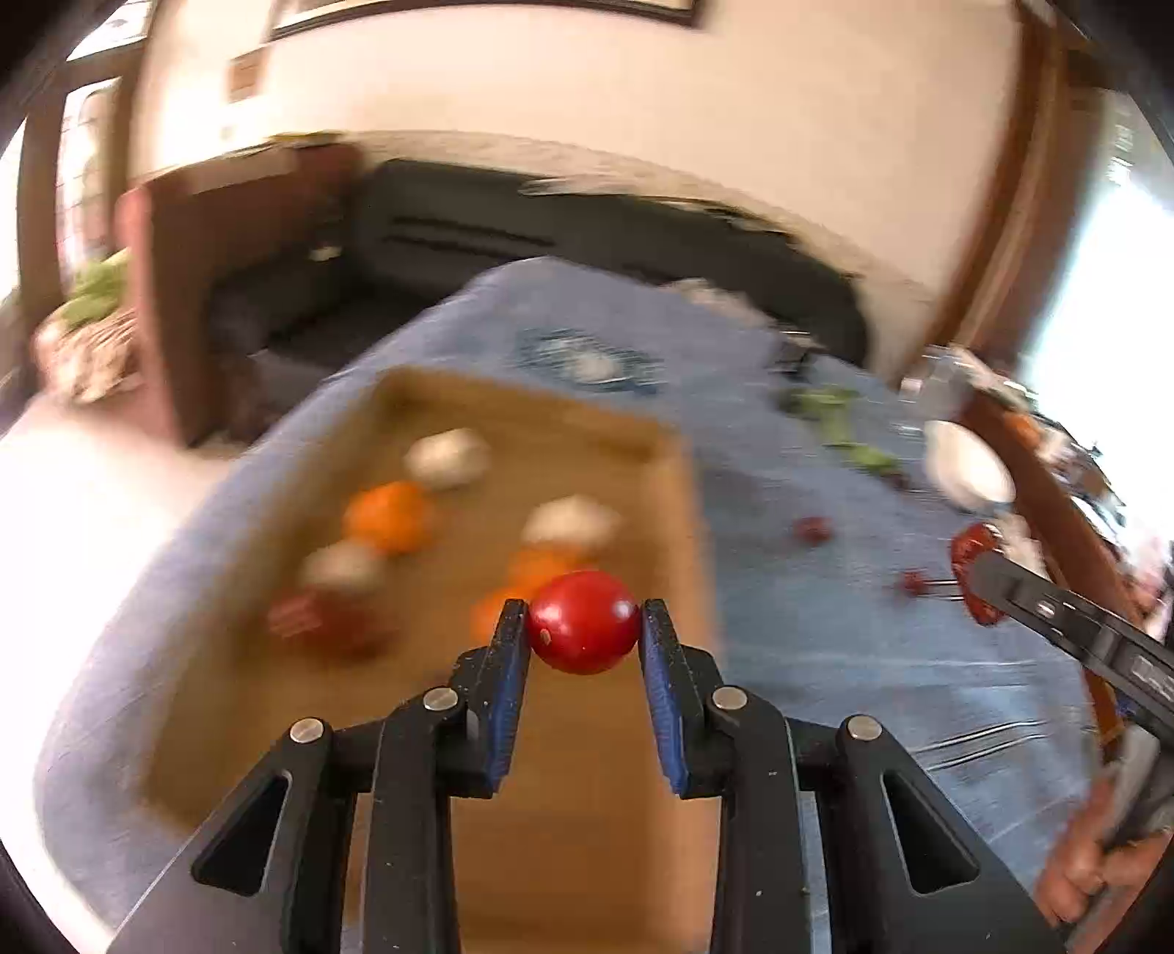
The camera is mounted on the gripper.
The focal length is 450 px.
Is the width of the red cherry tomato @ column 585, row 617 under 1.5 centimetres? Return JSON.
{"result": false}

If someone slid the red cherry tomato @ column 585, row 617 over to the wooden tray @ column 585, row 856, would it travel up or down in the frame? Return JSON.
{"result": "down"}

